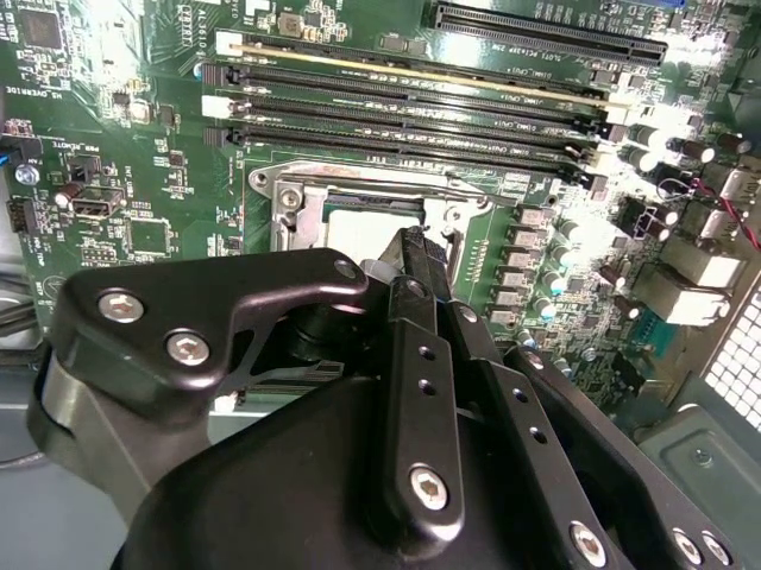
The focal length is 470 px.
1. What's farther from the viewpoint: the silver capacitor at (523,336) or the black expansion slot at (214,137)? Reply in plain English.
The silver capacitor.
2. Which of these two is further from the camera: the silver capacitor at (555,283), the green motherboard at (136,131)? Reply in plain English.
The silver capacitor is farther.
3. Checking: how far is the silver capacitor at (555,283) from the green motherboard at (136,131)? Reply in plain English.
Estimated: 18.9 cm.
